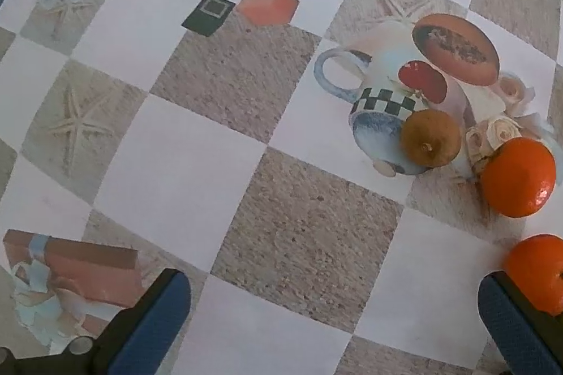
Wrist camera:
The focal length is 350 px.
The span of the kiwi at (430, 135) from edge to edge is 0.026 meters.
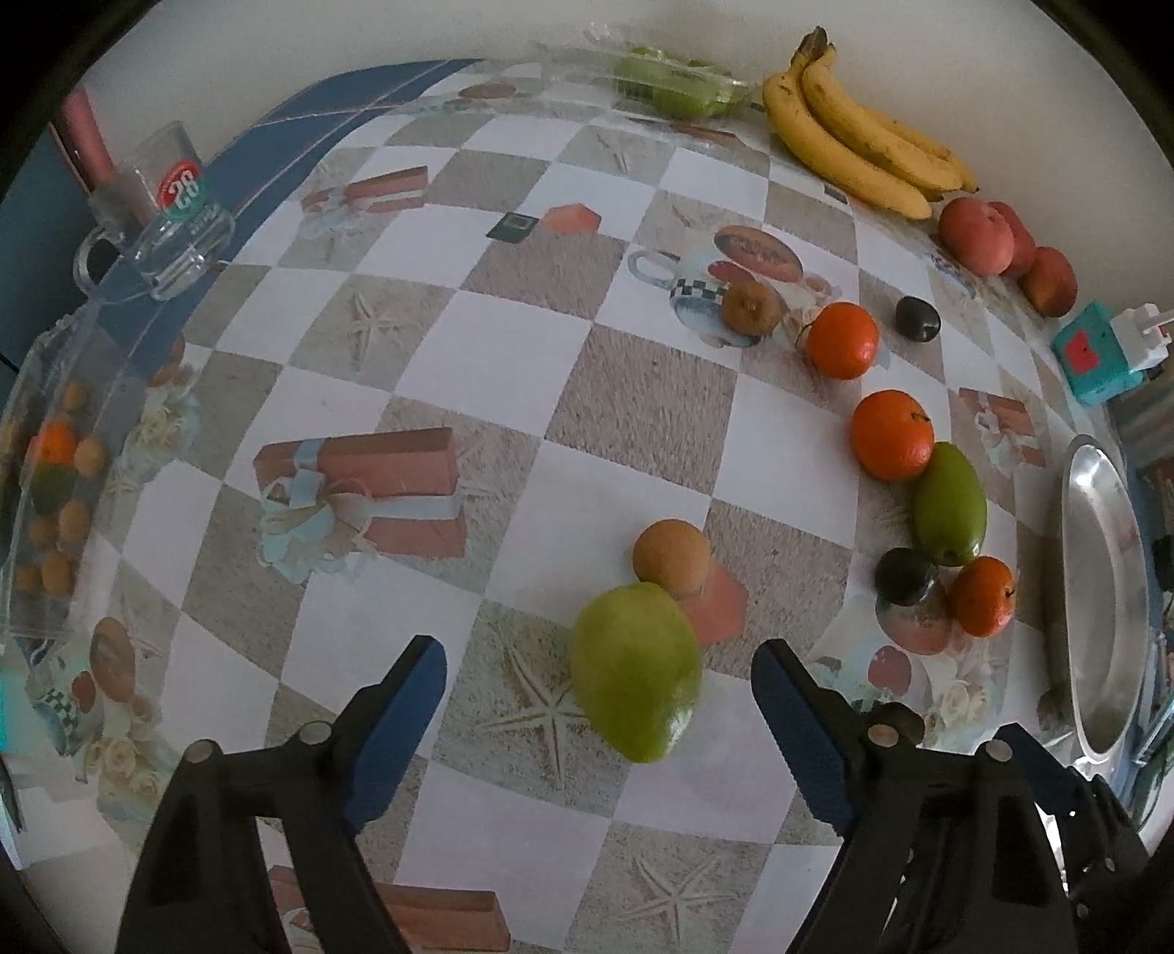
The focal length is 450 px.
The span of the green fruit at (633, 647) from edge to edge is 0.037 meters.
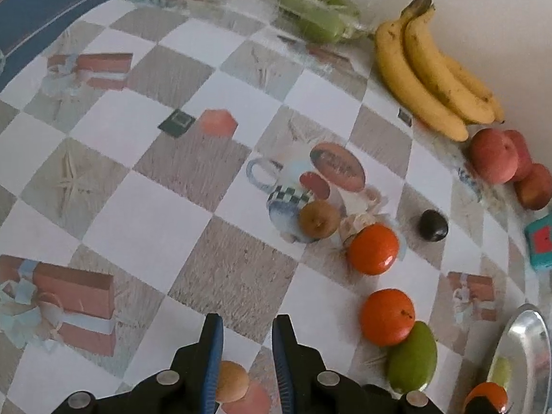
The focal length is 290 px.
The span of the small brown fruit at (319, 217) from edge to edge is 0.027 meters.
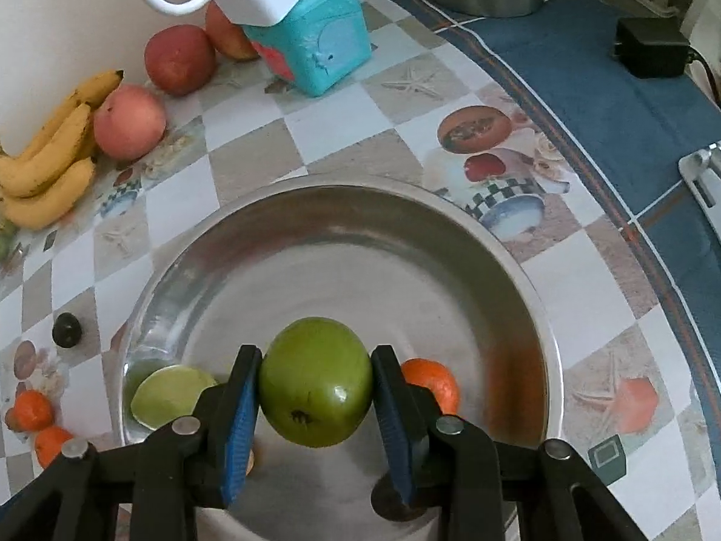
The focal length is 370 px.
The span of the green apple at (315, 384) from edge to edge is 0.035 meters.
